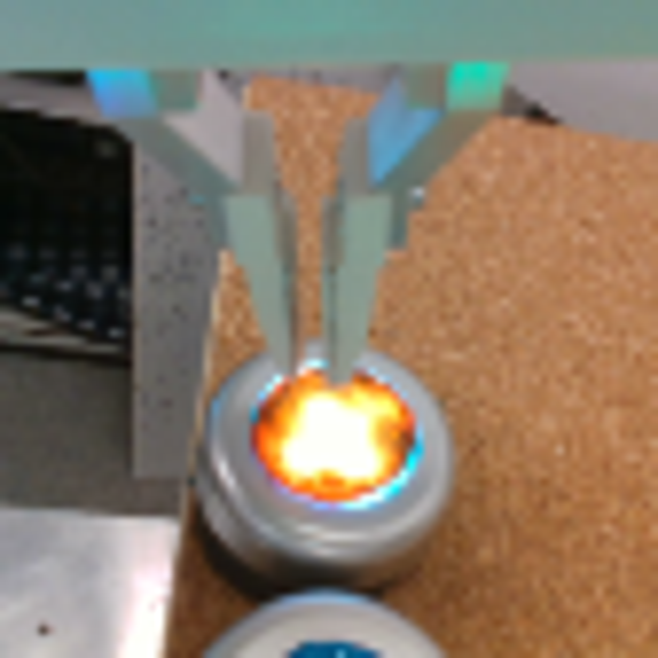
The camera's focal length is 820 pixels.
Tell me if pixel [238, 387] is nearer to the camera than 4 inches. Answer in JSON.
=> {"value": false}
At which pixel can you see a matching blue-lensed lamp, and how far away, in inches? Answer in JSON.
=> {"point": [317, 630], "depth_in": 7}
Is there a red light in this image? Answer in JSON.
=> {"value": true}
